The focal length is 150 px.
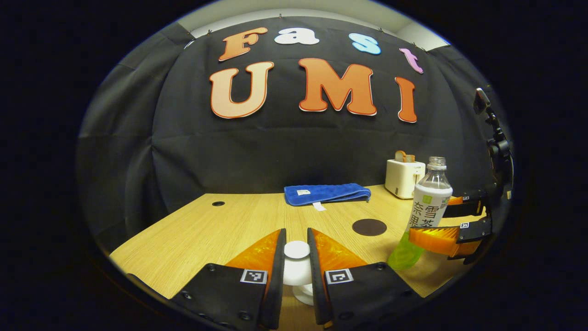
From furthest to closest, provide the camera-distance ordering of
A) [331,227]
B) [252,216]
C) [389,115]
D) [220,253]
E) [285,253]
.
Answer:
[389,115]
[252,216]
[331,227]
[220,253]
[285,253]

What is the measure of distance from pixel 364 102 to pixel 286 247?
2.336ft

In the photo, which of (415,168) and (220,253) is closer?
(220,253)

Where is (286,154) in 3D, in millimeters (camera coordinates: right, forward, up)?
(-32, 656, 70)

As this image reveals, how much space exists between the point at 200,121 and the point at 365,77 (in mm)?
836

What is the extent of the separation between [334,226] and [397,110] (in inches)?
27.21

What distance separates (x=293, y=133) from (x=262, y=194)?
0.358 metres

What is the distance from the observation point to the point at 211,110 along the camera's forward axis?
56.7 centimetres

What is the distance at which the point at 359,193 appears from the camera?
1.767ft

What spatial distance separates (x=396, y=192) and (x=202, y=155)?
89.8 cm

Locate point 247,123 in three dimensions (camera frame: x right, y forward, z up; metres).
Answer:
(-0.207, 0.608, 0.227)

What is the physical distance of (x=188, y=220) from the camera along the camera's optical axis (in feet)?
1.193

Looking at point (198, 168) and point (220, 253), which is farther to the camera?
point (198, 168)

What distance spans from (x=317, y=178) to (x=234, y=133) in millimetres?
453

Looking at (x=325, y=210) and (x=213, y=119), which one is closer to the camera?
(x=325, y=210)

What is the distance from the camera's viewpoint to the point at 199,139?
59.0 centimetres

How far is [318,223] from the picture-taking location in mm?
399

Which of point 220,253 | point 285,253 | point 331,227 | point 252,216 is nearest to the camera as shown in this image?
point 285,253

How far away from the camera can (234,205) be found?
1.823 feet

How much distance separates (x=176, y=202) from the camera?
57.9 cm

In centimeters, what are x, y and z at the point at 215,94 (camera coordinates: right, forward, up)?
(-37.3, 55.1, 39.7)

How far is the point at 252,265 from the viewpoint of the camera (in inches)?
3.13

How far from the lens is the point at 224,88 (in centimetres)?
54.9
